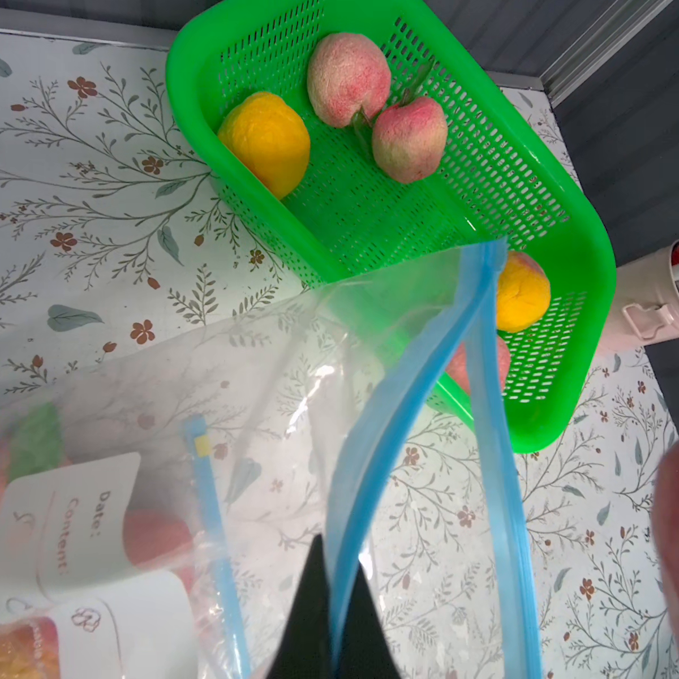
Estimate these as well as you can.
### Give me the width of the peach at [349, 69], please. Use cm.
roughly 7.4 centimeters

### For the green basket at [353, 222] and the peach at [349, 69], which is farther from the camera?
The green basket is deeper.

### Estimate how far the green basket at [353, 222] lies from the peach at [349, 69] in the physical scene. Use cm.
Looks like 11.7 centimeters.

